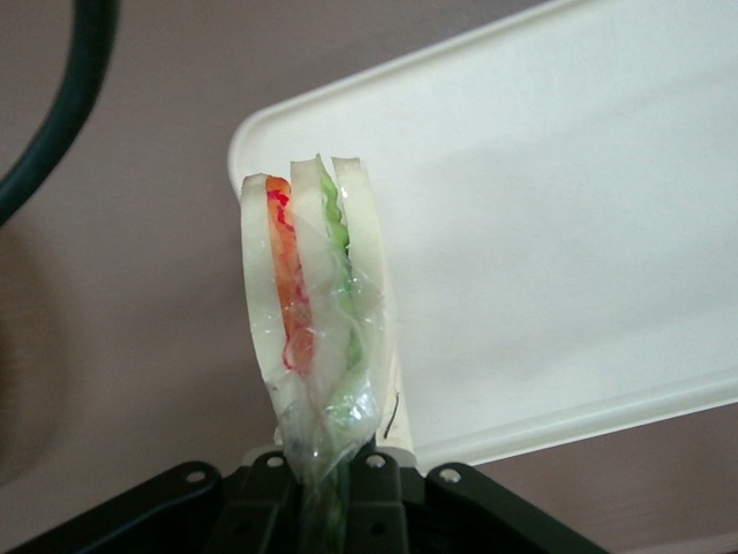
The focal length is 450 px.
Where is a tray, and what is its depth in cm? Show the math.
Pixel: (554, 231)
Edges: (470, 32), (568, 441)
Size in pixels = √((568 − 470)² + (441 − 32)²) = 421 px
Real size ≈ 27.2 cm
Distance = focal length × real size / size in pixels = 450 × 27.2 / 421 = 29.1 cm
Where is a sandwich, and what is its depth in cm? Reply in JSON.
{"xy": [309, 312], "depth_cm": 13.9}
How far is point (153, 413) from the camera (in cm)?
33.3
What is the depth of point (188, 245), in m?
0.295
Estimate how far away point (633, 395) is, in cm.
30.3
